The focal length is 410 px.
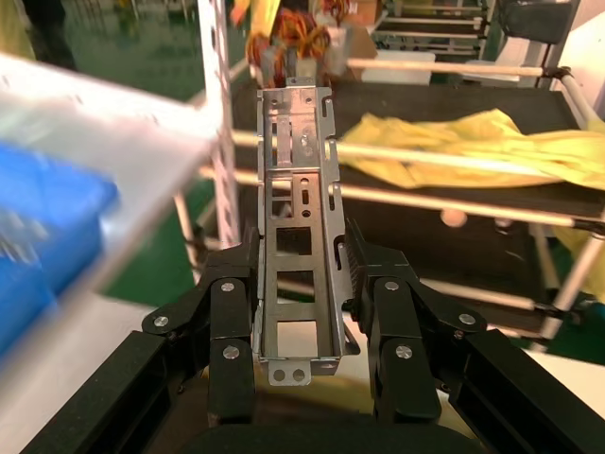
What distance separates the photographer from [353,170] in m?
1.036

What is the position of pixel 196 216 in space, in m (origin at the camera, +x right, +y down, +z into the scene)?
(-0.369, -0.037, 1.401)

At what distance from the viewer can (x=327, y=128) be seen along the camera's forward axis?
0.655 feet

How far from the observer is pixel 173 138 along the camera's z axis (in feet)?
1.584

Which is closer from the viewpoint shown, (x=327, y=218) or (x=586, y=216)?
(x=327, y=218)

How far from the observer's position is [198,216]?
1.405m

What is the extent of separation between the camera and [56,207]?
32.5 centimetres

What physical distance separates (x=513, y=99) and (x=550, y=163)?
2.057 feet

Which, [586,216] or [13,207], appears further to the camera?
[586,216]

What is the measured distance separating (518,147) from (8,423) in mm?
1091

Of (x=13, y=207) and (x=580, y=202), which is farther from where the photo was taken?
(x=580, y=202)

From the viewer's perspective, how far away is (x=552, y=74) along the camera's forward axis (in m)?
1.444

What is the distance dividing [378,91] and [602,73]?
98.0 centimetres

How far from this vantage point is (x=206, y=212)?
56.50 inches

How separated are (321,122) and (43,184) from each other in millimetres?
248

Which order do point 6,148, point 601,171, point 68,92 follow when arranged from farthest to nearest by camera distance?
point 601,171, point 68,92, point 6,148

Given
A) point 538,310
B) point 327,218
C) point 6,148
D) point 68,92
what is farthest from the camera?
point 538,310

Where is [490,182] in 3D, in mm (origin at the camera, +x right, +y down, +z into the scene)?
(427, -102, 967)

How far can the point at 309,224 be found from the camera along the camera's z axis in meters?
0.176

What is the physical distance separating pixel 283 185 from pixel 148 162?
305 millimetres

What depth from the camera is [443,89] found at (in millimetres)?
1470

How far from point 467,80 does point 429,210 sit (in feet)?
1.621

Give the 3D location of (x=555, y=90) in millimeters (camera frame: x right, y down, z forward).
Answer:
(888, -482, 1502)
